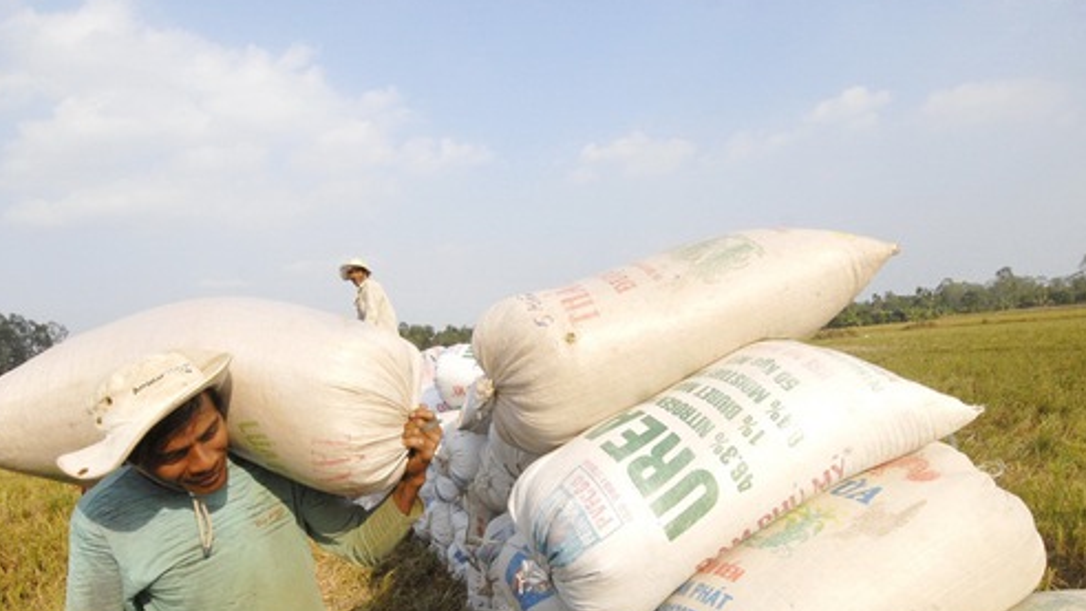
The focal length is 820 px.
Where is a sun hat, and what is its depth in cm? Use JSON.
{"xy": [140, 406], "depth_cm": 128.4}
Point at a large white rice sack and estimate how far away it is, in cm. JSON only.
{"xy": [274, 395], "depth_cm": 150.6}
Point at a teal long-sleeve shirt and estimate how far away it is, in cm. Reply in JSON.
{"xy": [204, 609], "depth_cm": 152.6}
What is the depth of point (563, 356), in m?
1.72
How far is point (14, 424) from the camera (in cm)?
166.6
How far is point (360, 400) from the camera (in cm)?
151.1
